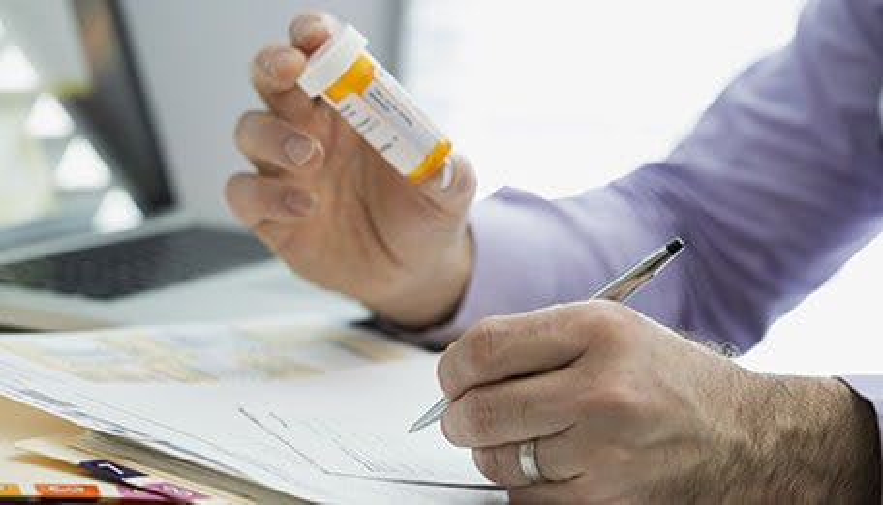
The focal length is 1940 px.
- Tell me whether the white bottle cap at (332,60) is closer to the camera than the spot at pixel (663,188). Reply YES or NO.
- YES
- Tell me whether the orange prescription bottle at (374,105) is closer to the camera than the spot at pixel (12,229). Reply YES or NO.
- YES
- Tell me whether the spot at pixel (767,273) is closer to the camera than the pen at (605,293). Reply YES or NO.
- NO
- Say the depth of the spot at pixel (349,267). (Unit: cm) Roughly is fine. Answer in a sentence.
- The distance from the camera to the spot at pixel (349,267) is 94 centimeters.
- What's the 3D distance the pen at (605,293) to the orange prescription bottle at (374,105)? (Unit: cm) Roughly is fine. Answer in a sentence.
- The direct distance between the pen at (605,293) and the orange prescription bottle at (374,105) works out to 15 centimeters.
